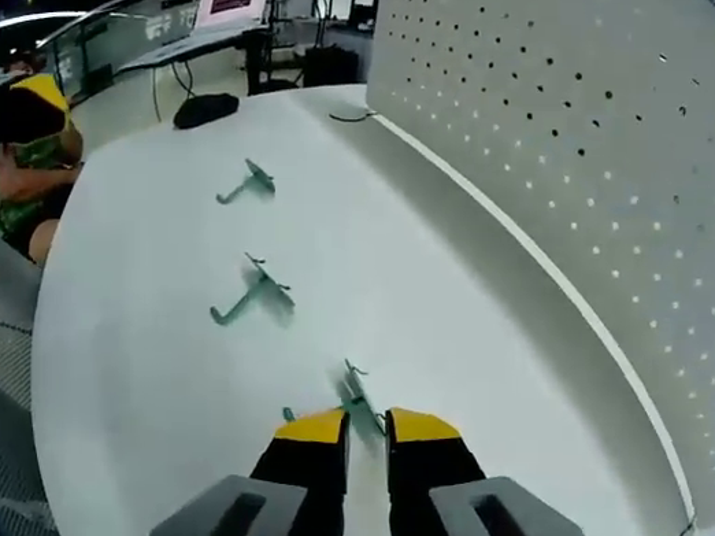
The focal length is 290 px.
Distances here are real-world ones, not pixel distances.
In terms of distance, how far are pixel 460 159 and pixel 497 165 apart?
0.148 feet

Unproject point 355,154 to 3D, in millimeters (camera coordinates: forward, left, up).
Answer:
(288, 3, 119)

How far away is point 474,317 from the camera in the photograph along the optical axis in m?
0.174

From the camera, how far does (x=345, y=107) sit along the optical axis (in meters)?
0.379

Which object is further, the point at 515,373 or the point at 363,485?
the point at 515,373

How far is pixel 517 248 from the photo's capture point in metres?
0.222

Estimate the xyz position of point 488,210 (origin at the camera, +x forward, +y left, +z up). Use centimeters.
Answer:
(25.0, -12.3, 5.5)

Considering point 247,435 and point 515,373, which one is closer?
point 247,435

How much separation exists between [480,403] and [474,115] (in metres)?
0.235

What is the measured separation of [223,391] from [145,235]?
15.1 centimetres

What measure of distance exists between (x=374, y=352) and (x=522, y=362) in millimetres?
96

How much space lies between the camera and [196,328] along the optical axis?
14.9 centimetres

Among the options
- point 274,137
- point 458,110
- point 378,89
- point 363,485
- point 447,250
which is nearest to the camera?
point 363,485

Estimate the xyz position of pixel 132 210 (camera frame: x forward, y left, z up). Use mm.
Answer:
(208, 213, 56)

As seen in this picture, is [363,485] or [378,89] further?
[378,89]

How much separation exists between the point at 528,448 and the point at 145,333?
0.237 metres

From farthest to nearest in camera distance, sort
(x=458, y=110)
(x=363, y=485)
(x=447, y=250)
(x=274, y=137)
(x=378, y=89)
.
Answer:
(x=378, y=89) → (x=274, y=137) → (x=458, y=110) → (x=447, y=250) → (x=363, y=485)

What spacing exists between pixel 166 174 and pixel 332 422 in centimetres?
29.1

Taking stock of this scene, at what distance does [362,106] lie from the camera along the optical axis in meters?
0.388

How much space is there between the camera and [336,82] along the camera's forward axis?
6.990 ft

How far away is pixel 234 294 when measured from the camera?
167 mm

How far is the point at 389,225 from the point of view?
8.68 inches

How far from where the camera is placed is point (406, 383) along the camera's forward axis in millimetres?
144
